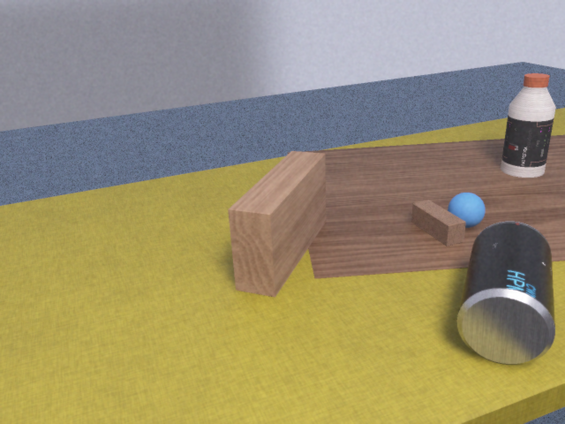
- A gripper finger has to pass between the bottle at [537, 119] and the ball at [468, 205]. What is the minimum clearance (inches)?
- Roughly 6 inches
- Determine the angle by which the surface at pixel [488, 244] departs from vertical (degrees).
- Roughly 54°
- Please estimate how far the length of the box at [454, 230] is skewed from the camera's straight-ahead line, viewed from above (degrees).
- Roughly 21°
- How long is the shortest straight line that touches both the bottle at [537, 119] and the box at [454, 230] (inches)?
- Roughly 8 inches
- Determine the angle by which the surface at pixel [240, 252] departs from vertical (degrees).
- Roughly 0°
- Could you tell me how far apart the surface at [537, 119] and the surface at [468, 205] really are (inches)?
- Roughly 8 inches
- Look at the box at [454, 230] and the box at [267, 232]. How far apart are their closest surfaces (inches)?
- Roughly 4 inches
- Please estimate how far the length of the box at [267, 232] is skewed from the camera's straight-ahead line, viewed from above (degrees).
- Roughly 22°
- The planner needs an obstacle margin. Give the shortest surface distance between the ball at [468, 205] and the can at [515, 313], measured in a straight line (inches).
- Roughly 4 inches
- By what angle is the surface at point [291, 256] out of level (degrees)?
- Roughly 90°
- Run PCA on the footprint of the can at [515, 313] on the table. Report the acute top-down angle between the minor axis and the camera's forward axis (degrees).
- Roughly 67°
